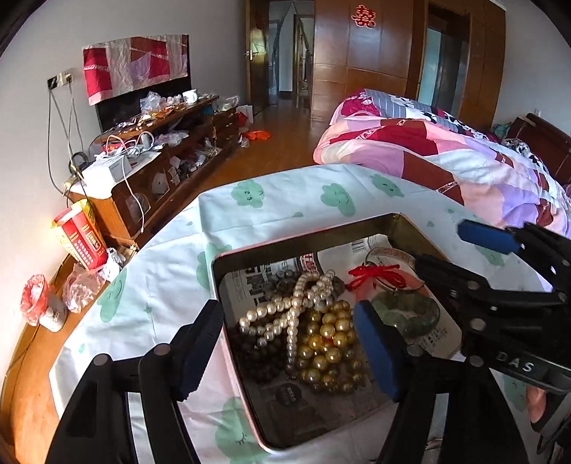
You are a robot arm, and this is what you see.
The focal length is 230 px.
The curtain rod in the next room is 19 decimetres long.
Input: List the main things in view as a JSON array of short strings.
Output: ["open box", "beaded jewellery", "red stringy item", "black gripper fingers", "leaf-patterned cloth", "colourful bedding", "wooden desk", "white box with a cable", "wooden doors"]
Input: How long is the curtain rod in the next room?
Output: 19 decimetres
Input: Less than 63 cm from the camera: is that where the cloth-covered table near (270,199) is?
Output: Yes
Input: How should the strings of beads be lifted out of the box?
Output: Gently, without tugging on tangles
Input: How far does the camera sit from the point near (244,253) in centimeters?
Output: 18.3 cm
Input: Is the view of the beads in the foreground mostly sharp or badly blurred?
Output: Mostly sharp
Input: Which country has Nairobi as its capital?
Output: Kenya
